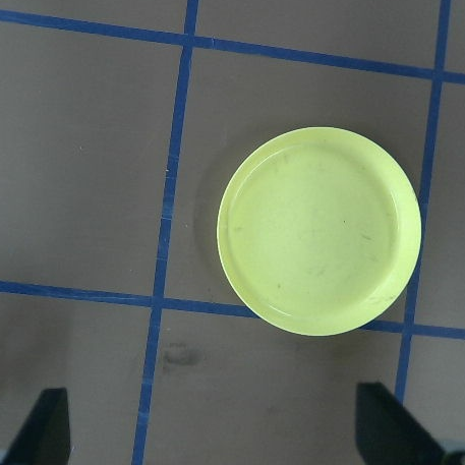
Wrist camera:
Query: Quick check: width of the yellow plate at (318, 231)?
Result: I'd put it at 18.4 centimeters.
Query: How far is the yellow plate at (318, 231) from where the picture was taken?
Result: I'd estimate 42.9 centimeters.
